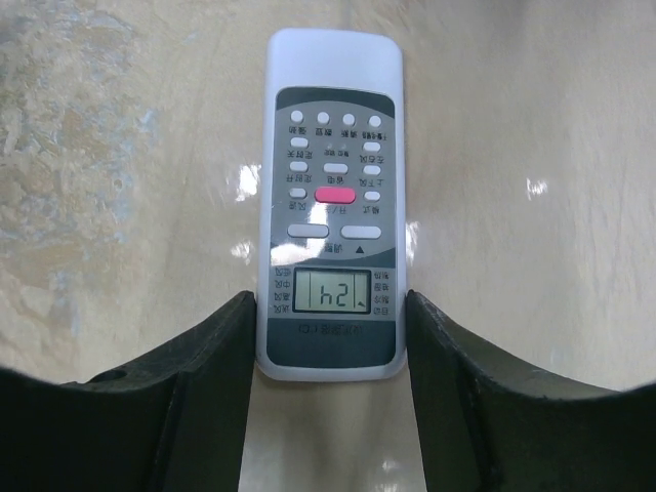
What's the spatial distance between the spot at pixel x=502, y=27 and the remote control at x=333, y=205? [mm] The real-world distance between the spot at pixel x=502, y=27 and the remote control at x=333, y=205 is approximately 116 mm.
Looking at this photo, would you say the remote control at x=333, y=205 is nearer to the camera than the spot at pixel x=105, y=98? yes
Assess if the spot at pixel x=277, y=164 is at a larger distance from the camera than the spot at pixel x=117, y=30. no
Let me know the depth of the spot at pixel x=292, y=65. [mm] From the viewpoint of this photo, the spot at pixel x=292, y=65 is 153 mm away.
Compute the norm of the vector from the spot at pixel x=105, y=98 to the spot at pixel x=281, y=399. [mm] Measured point to point, the spot at pixel x=105, y=98 and the spot at pixel x=281, y=399 are 147 mm apart.
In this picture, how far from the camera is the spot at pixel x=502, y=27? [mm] The camera is separated from the spot at pixel x=502, y=27 by 176 mm.
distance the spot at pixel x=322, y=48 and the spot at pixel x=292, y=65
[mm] Taking depth into account, the spot at pixel x=322, y=48 and the spot at pixel x=292, y=65 are 14 mm apart.
